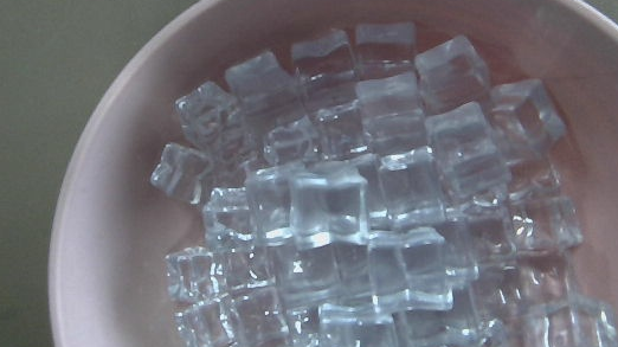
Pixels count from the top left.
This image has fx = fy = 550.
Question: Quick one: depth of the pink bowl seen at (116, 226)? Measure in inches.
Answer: The camera is 7.7 in from the pink bowl seen at (116, 226).

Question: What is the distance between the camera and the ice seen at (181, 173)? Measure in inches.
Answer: Approximately 8.4 in.

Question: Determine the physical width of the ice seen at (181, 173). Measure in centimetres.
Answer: I'd say 2.1 cm.

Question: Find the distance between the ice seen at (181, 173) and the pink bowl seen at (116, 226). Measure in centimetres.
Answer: Roughly 3.1 cm in a straight line.

